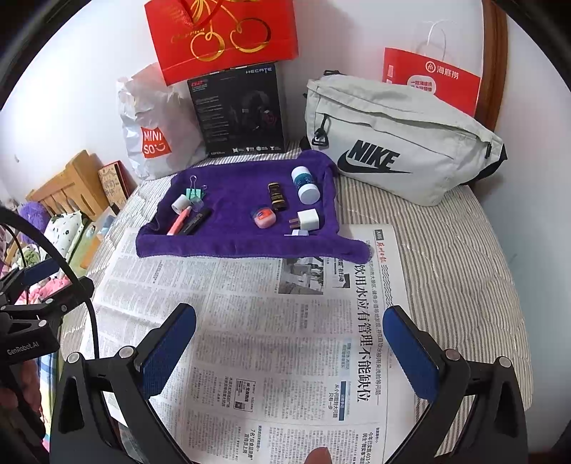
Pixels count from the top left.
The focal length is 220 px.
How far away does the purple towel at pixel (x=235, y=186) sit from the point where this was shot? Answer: approximately 17.3 in
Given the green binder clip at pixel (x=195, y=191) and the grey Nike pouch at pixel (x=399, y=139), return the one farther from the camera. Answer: the green binder clip
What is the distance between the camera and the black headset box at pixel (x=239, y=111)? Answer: approximately 17.0 in
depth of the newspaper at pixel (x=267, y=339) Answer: approximately 9.7 in
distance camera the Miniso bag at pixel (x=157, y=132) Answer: approximately 15.5 in
